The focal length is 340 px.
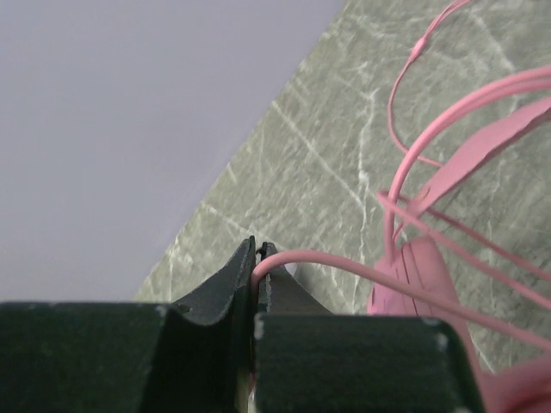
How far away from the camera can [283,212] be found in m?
0.542

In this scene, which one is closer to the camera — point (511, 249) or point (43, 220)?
point (511, 249)

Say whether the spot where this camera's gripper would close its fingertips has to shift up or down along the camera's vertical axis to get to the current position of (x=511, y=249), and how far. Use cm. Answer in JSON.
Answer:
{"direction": "down", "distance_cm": 2.5}

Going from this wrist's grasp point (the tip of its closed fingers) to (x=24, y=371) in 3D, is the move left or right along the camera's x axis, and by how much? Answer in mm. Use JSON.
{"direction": "left", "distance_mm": 18}

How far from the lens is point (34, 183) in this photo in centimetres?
49.6

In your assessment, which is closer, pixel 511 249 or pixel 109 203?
pixel 511 249

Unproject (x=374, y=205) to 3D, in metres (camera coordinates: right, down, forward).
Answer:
(0.135, -0.005, 0.455)

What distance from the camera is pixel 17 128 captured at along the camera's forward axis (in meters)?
0.452

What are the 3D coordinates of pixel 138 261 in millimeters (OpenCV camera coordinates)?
(-270, 104, 667)

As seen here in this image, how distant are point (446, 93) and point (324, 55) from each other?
0.255m

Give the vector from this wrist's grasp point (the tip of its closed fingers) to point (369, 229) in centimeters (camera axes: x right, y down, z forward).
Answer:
(13.2, 1.0, 29.7)

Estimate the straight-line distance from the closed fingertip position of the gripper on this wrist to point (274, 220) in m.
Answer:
0.399

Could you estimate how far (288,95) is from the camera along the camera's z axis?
0.639 m

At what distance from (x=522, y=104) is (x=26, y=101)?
24.51 inches

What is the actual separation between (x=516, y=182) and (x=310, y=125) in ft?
1.033

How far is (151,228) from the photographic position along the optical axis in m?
0.648

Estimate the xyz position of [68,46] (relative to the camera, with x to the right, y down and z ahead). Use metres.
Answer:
(-0.273, -0.216, 0.441)

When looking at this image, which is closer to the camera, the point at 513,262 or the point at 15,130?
the point at 513,262

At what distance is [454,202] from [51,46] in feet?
1.778

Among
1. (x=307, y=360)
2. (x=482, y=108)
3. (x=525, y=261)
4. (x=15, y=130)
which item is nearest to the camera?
(x=307, y=360)

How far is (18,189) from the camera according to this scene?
0.488 meters

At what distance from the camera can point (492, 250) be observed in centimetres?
35.6

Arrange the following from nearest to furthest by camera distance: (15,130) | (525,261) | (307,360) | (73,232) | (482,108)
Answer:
(307,360), (525,261), (482,108), (15,130), (73,232)

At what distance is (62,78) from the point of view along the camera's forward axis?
1.491 feet

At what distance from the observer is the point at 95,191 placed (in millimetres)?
553

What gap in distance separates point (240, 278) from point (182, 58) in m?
0.519

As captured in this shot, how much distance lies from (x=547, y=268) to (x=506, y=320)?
6.4cm
